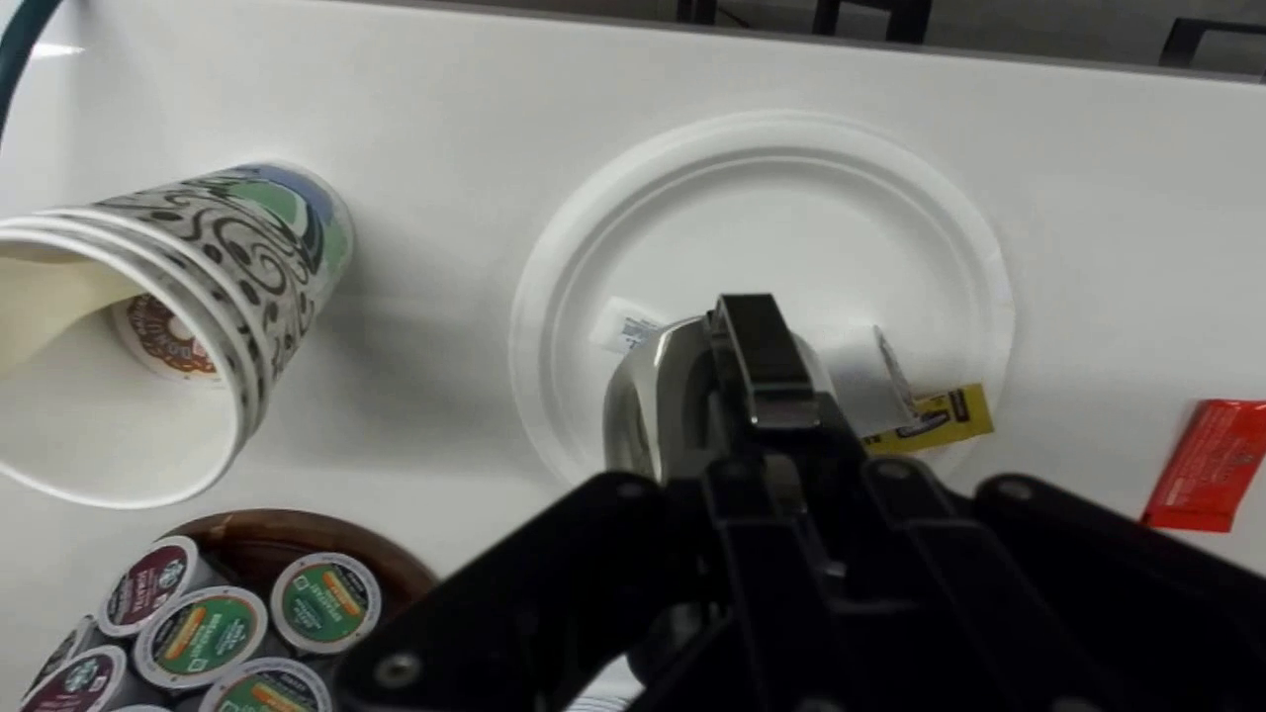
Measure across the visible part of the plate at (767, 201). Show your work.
Actual size: about 21.6 cm
Opposite edges: (510, 325), (995, 237)
Apparent size = sqrt((995 - 510)^2 + (325 - 237)^2) = 493 px
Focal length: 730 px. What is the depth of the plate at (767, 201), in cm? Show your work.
Distance from the camera = focal length * actual size / apparent size = 730 * 21.6 / 493 = 32.0 cm
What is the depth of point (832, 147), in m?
0.293
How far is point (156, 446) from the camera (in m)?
0.246
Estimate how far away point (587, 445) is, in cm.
37.1
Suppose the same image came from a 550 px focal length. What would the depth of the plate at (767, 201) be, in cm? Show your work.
Distance from the camera = focal length * actual size / apparent size = 550 * 21.6 / 493 = 24.1 cm
